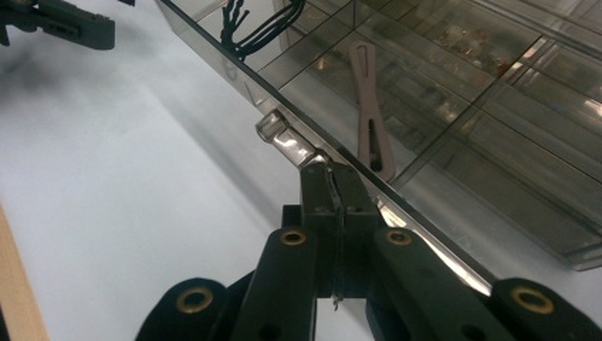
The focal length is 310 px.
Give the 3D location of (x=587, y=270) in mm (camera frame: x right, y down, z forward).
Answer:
(148, 52, 158)

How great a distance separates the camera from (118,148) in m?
0.227

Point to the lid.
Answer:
(426, 142)

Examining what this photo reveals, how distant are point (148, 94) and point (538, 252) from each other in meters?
0.286

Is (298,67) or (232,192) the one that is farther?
(298,67)

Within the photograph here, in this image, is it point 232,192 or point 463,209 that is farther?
point 232,192

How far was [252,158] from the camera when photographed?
212 mm

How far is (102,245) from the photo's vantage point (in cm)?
19.4

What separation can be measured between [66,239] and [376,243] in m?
0.215

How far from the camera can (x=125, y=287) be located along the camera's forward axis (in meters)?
0.181

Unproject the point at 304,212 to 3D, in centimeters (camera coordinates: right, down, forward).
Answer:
(0.1, 1.1, 7.7)

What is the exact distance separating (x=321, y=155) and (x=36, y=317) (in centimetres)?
20.0

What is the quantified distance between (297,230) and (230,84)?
0.640ft

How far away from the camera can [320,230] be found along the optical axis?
78 millimetres

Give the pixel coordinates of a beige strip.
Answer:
(368,107)

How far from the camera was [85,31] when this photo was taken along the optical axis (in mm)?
199

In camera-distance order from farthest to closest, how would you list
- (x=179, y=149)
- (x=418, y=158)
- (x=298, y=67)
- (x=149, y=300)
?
(x=298, y=67) > (x=179, y=149) > (x=418, y=158) > (x=149, y=300)

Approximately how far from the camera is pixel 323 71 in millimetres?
239

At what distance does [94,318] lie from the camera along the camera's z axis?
17.5cm
